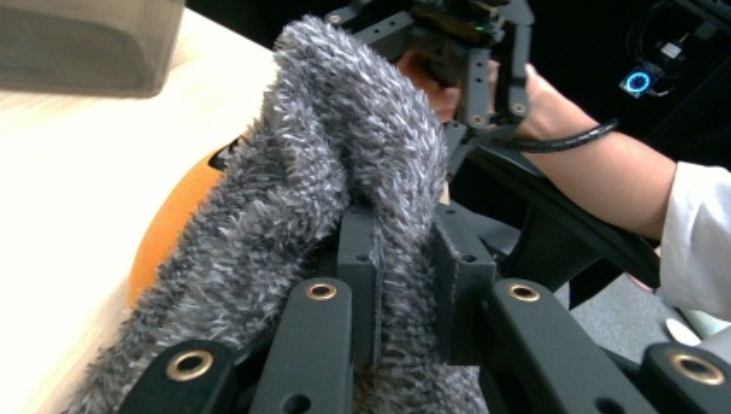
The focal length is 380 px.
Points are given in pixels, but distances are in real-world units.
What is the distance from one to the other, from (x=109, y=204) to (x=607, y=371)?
24.9cm

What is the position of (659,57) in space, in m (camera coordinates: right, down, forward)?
(0.852, -0.433, 1.076)

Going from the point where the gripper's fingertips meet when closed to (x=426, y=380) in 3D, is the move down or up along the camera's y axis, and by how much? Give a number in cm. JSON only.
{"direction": "down", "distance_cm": 3.0}

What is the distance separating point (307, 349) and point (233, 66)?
411 millimetres

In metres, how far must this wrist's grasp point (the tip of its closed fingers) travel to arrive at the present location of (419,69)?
0.15

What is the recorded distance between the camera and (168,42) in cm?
28.1

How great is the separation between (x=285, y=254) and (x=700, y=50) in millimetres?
1415

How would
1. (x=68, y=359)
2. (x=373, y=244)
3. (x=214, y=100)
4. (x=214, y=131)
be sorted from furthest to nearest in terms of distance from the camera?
(x=214, y=100) > (x=214, y=131) > (x=68, y=359) > (x=373, y=244)

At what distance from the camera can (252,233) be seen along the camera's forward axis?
0.09 m

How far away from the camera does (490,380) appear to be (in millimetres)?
70

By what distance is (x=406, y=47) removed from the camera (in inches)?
8.10

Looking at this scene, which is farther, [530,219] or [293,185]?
[530,219]

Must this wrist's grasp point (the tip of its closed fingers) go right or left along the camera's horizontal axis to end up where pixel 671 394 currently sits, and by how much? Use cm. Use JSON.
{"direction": "right", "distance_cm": 3.1}

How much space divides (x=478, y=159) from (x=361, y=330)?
1.205 feet

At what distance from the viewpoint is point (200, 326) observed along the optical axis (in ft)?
0.27

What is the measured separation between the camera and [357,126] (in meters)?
0.09

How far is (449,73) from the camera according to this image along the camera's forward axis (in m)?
0.22

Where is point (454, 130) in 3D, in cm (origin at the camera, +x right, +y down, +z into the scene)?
(4.0, -3.5, 17.0)

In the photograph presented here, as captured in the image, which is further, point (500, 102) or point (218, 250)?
point (500, 102)

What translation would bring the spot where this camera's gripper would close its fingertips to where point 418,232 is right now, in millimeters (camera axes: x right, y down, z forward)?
(3, -2, -27)

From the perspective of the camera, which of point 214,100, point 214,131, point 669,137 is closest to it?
point 214,131

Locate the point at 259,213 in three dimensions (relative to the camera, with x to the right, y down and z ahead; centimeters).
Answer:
(-2.4, 0.1, 8.6)

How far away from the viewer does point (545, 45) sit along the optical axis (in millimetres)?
1144

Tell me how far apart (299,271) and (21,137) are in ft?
0.79

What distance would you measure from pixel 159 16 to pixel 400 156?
0.861 feet

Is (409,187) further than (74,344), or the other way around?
(74,344)

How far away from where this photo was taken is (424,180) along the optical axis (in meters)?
0.09
